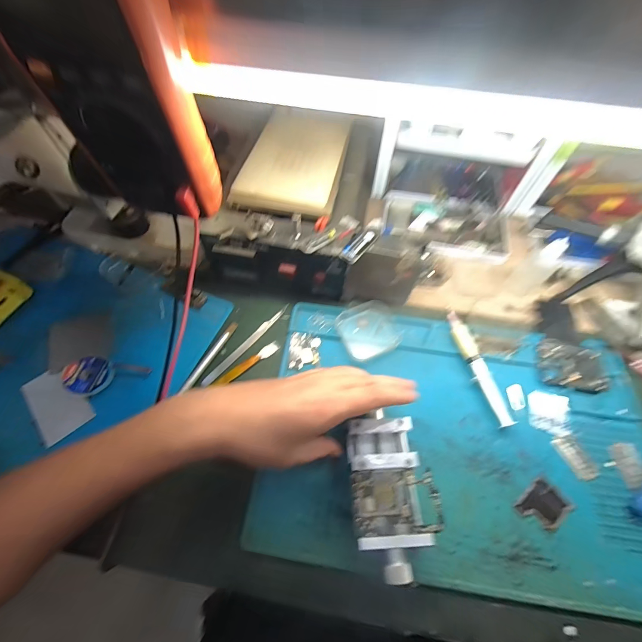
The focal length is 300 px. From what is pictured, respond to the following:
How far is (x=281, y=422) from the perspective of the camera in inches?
8.29

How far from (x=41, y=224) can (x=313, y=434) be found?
0.463 metres

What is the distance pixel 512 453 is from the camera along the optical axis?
0.290 meters

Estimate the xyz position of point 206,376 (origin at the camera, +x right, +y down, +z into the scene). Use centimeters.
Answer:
(-12.3, 5.9, 31.9)

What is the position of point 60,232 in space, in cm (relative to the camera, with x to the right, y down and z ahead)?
(-34.6, -11.7, 39.5)

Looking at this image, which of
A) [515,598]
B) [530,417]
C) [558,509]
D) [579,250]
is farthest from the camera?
[579,250]

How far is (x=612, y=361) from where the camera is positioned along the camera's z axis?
33.1cm

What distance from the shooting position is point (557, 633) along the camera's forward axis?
227 millimetres

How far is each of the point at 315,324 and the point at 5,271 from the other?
38.2 cm

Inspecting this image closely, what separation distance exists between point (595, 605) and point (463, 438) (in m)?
0.144

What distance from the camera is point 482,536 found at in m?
0.257

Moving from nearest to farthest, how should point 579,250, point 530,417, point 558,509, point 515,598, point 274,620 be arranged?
point 515,598 → point 558,509 → point 530,417 → point 274,620 → point 579,250

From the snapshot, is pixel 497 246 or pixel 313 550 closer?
pixel 313 550

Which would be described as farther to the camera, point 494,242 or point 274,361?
point 494,242

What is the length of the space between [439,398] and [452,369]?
3.8 centimetres

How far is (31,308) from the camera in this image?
35.7 cm

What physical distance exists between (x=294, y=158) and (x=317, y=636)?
0.573 metres

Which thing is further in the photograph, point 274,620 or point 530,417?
point 274,620

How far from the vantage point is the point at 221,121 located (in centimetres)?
51.3

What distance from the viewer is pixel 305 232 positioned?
31.3 cm

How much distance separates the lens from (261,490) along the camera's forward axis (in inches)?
10.59

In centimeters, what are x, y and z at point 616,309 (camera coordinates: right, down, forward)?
(36.5, -1.5, 36.8)

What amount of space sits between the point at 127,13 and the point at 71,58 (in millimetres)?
46
